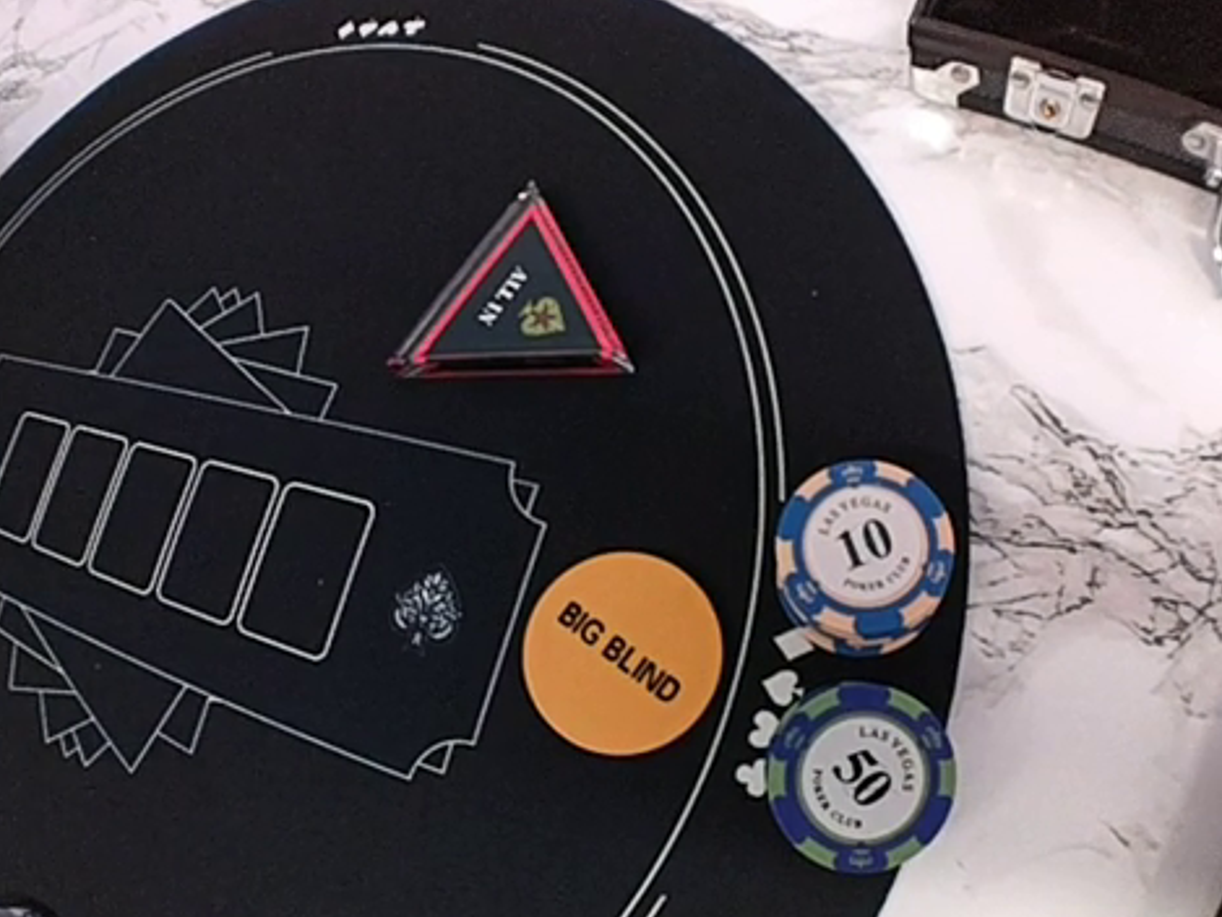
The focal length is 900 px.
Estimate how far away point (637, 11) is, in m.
0.27
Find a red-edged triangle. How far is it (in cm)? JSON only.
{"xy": [519, 311], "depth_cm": 24.0}
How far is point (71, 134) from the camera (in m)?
0.32
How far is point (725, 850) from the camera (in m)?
0.20
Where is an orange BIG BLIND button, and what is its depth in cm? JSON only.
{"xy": [624, 629], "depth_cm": 21.5}
